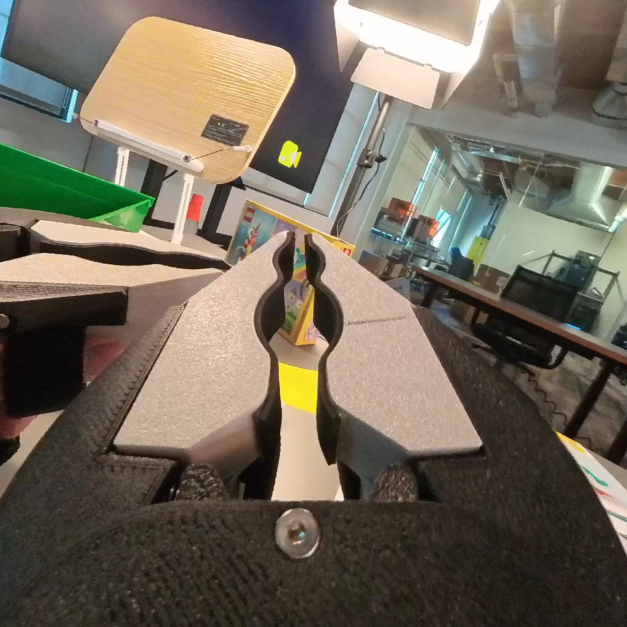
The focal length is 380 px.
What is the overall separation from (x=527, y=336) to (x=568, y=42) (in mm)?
2895

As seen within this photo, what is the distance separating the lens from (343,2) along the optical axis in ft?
1.594

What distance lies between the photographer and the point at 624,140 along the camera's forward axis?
403.1 cm

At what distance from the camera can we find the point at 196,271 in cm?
15.8

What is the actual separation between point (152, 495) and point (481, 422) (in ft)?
0.185

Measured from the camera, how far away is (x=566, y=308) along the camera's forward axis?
9.330 feet

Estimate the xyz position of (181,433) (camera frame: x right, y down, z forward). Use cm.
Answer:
(-2.3, 2.0, 6.9)

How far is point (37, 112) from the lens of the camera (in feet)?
7.505

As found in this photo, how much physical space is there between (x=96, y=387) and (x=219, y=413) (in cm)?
2.6

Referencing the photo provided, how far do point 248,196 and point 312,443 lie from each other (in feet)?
13.360

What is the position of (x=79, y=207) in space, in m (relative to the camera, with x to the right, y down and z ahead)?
(-0.302, -0.139, 0.463)

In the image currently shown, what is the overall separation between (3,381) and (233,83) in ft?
1.861

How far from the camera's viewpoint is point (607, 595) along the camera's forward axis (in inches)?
2.12

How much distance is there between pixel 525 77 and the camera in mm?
3609

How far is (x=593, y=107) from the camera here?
12.709ft

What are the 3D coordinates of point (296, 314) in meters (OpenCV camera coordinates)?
(-0.023, -0.003, 0.479)

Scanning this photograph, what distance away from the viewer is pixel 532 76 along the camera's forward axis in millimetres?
3532
